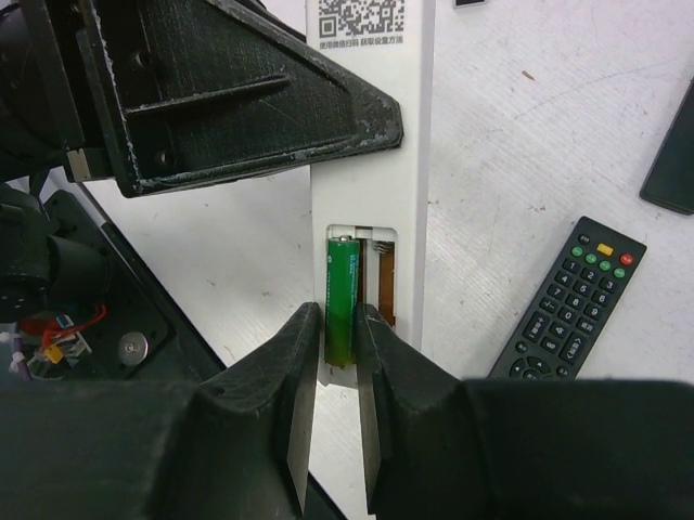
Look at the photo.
Prompt: With x forward, y right, z up as the camera axes, give the position of the green cylindrical battery relative to the gripper's fingertips in mm.
Response: (-15, 2, 22)

Prompt: Compute the offset of the black remote from the fingertips (where they meet when closed) in the camera frame, x forward, y right, z up, in mm.
Response: (135, 146, -30)

